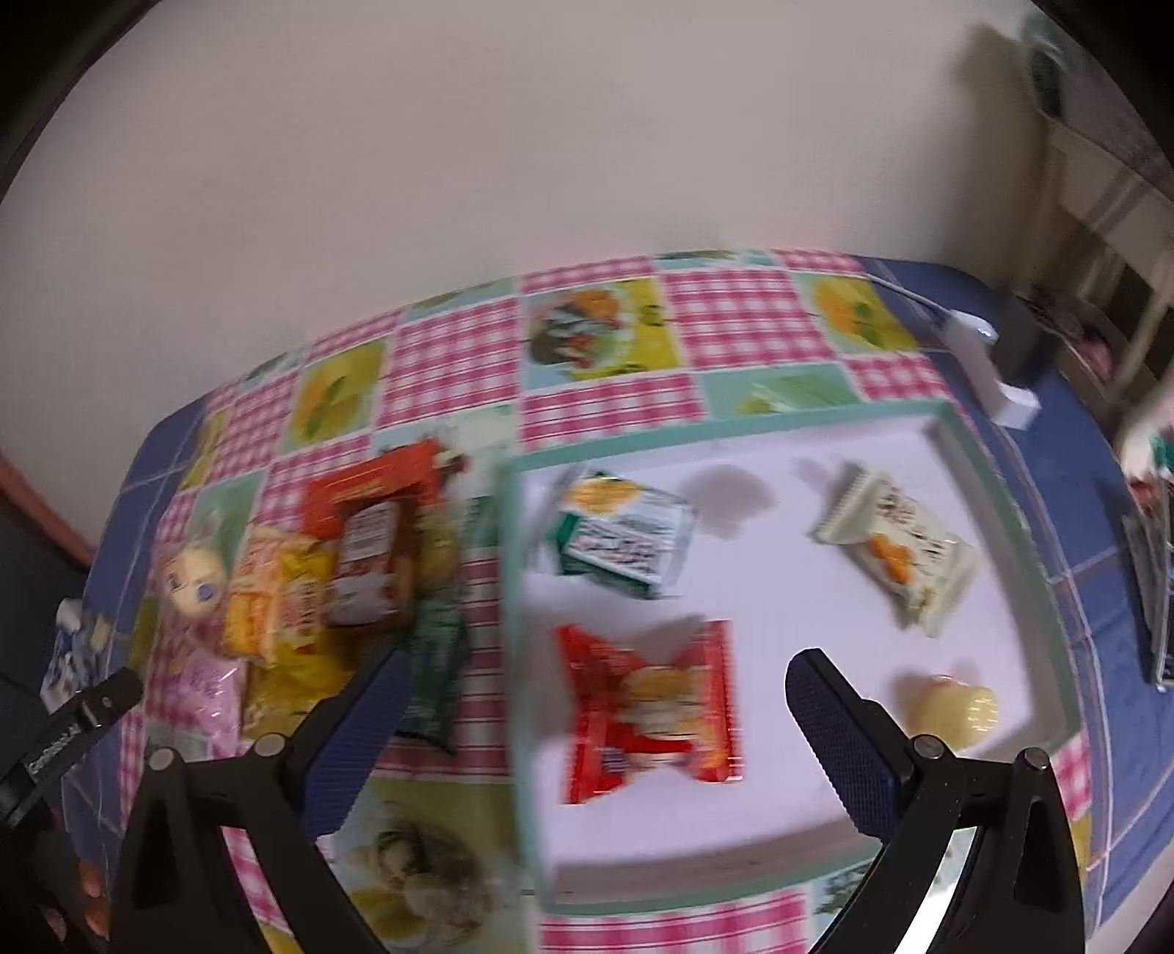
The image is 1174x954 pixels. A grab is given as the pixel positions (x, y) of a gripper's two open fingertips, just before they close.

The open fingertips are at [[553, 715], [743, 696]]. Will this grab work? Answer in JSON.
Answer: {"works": true}

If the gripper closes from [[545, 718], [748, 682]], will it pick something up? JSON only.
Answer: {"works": true}

